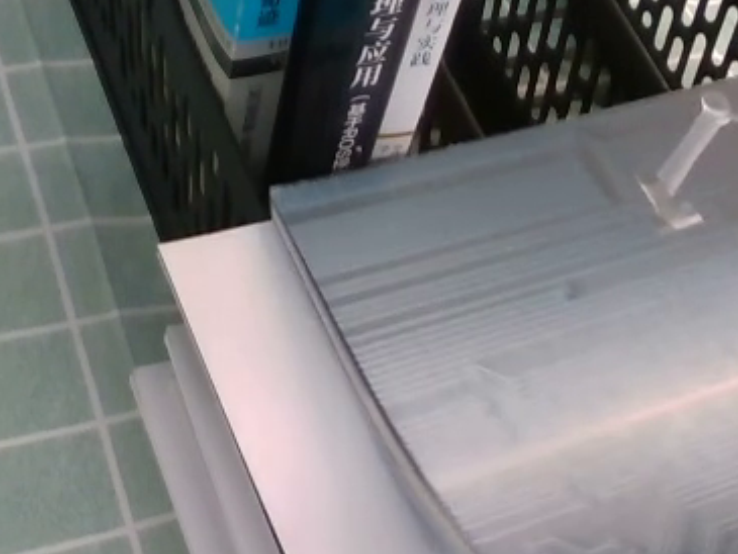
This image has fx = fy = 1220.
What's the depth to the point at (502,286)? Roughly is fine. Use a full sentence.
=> The distance from the camera to the point at (502,286) is 0.32 m.
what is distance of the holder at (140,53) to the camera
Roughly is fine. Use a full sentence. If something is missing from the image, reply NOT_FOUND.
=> The holder at (140,53) has a depth from the camera of 0.43 m.
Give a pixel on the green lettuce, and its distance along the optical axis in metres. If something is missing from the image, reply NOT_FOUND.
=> NOT_FOUND
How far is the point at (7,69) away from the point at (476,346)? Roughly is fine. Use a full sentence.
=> The distance separating the point at (7,69) and the point at (476,346) is roughly 0.25 m.
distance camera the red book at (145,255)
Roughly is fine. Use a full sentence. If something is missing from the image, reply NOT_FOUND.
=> NOT_FOUND
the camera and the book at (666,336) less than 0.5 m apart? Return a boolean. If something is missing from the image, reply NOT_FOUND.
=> true
